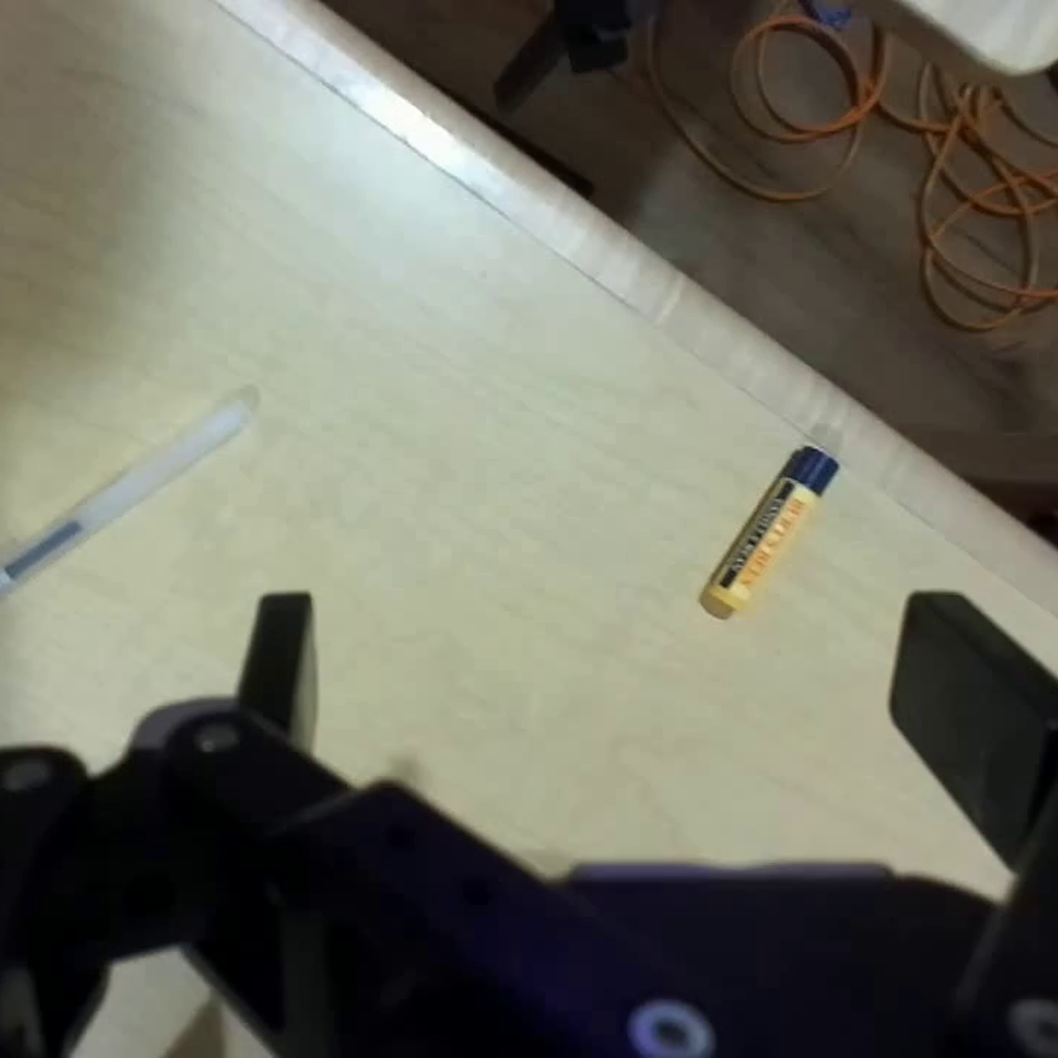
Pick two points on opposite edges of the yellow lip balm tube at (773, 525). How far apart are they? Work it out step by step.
Real size ≈ 7.5 cm
Edge pixels: (714, 614), (823, 450)
Size in the image = √((823 - 714)² + (614 - 450)²) = 197 px
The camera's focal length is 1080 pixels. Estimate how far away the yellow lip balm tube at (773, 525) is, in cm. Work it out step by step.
Depth = focal length × real size / size in the image = 1080 × 7.5 / 197 = 41.1 cm
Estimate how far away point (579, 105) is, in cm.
119.1
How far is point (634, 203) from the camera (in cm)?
121.3
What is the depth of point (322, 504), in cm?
40.2
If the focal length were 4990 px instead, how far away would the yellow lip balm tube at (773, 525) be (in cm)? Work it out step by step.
Depth = focal length × real size / size in the image = 4990 × 7.5 / 197 = 190.0 cm
